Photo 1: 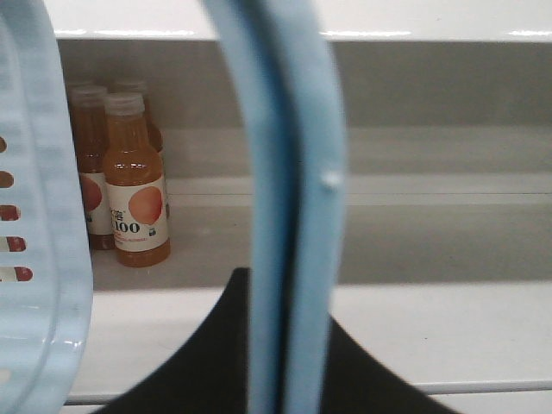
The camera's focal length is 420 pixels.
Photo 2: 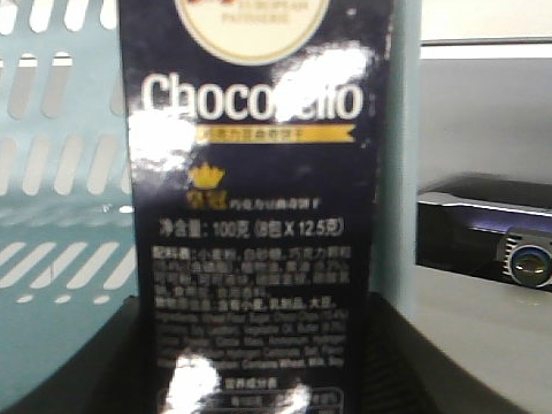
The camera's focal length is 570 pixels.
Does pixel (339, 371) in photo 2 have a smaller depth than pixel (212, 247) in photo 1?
yes
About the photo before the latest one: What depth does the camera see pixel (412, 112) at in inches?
24.0 inches
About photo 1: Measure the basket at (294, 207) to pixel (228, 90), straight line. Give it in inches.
21.7 inches
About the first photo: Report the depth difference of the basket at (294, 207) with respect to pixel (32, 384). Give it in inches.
-5.6 inches
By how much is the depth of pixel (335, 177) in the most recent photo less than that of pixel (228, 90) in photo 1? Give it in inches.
19.8 inches
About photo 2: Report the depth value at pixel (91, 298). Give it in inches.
9.0 inches
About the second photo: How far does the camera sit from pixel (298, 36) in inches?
3.5 inches
